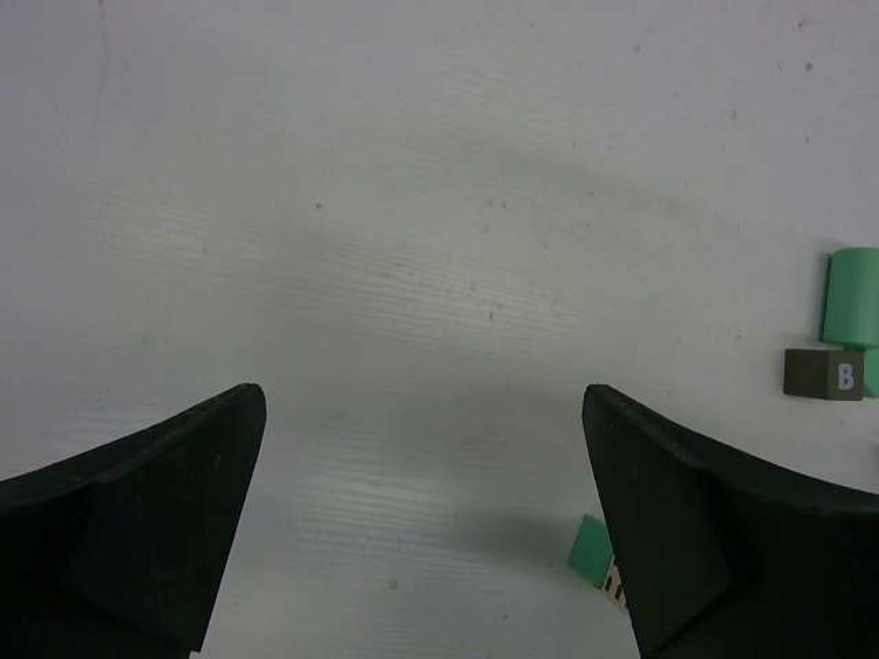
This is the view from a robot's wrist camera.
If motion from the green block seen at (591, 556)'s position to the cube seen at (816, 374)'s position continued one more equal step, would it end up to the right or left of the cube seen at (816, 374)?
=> right
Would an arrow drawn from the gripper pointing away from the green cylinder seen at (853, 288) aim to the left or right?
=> left
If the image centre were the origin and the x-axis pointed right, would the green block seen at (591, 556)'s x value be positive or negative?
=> positive
